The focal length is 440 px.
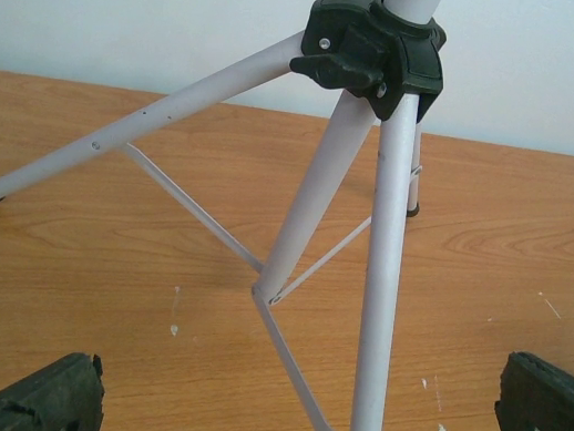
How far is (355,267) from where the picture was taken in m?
0.41

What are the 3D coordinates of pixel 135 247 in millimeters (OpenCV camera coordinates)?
(-124, 26, 356)

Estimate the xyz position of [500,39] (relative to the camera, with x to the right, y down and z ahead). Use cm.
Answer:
(25.5, -21.1, 51.4)

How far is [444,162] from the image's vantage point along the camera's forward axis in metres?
0.57

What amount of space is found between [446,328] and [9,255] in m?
0.37

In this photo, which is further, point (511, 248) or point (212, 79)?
point (511, 248)

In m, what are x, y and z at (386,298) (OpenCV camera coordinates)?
(0.039, 0.032, 0.168)

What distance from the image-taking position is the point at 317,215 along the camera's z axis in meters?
0.24

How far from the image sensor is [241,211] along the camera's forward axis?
41.5cm

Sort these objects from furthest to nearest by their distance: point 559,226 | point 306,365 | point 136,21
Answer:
point 559,226, point 136,21, point 306,365

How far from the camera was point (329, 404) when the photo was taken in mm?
318

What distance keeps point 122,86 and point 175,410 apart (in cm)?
35.9

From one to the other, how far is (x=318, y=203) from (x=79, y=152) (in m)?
0.15

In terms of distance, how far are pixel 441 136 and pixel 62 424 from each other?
61.2 centimetres

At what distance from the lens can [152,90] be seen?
1.633 feet

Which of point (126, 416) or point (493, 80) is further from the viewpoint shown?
point (493, 80)

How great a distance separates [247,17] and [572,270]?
1.545ft

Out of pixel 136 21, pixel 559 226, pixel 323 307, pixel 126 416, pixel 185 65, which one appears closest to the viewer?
pixel 126 416

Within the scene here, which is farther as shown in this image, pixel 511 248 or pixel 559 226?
pixel 559 226

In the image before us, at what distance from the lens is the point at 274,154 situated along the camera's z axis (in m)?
0.48

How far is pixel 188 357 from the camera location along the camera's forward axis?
0.31 m

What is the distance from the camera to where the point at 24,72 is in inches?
18.04

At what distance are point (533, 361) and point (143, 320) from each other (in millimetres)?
286
